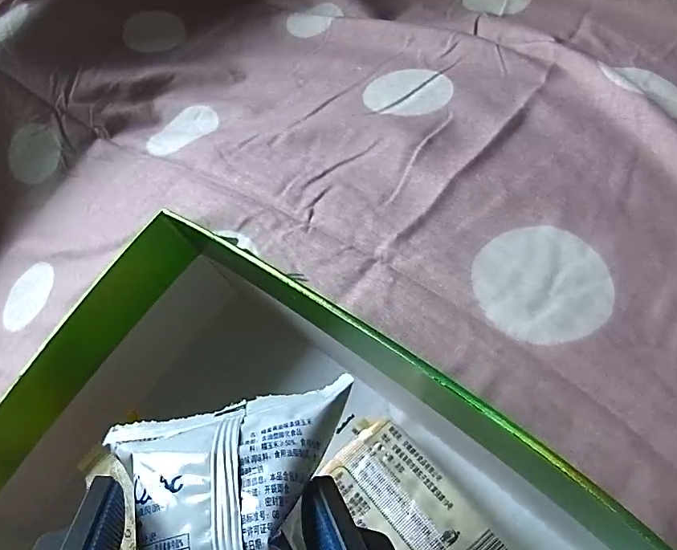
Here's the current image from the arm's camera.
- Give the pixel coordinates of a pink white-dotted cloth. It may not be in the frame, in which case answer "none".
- (377,173)
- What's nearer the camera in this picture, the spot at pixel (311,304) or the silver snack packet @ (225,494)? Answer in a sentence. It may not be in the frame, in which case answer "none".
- The closer one is the silver snack packet @ (225,494).
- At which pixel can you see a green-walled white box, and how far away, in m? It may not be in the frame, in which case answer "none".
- (56,373), 0.21 meters
